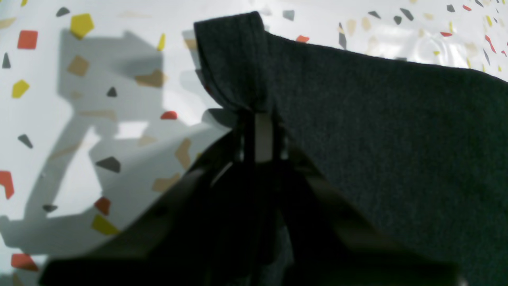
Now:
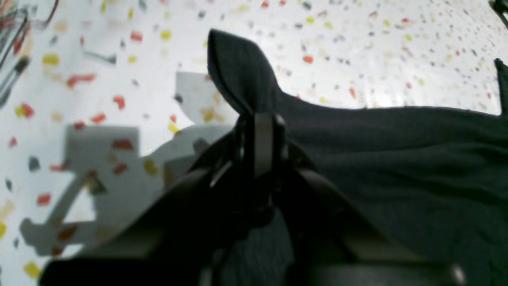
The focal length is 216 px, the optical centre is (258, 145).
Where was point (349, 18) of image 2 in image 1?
out of view
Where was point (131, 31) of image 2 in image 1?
out of view
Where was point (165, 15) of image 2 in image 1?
out of view
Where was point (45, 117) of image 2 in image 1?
out of view
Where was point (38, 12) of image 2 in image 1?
out of view
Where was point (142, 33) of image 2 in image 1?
out of view
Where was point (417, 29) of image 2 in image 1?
out of view
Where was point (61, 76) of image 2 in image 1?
out of view
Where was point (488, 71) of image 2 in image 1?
out of view
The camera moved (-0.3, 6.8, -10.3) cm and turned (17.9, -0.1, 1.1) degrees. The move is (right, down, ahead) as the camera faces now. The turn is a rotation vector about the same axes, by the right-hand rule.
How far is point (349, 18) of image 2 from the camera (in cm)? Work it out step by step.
Same point in image 1: out of view, so can't triangulate
Estimated depth ≈ 28.6 cm
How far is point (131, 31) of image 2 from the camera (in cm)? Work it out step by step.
Same point in image 1: out of view, so can't triangulate
Estimated depth ≈ 20.0 cm
